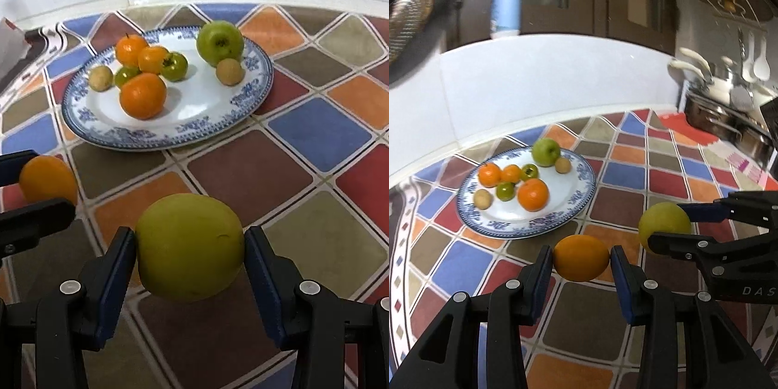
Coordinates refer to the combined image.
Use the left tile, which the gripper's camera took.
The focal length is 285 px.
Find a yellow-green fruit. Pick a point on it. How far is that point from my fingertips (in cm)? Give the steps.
Where the fingertips would meet: at (191, 234), depth ≈ 12.9 cm
Yellow-green fruit: at (189, 246), depth ≈ 10.4 cm
Ahead = object depth − fingertip depth = 10.4 − 12.9 = -2.5 cm
Right of the fingertips ≈ -0.1 cm
Down from the fingertips ≈ -0.2 cm
Straight-line distance = √(ahead² + right² + down²) = √((-2.5)² + (-0.1)² + (-0.2)²) = 2.5 cm
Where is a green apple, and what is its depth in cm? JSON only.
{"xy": [219, 42], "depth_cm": 26.5}
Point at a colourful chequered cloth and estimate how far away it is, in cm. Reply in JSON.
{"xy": [346, 162], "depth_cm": 19.2}
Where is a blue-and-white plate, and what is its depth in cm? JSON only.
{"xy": [102, 125], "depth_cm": 24.3}
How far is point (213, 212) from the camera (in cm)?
11.4
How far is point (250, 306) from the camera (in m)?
0.138
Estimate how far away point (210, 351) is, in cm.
12.4
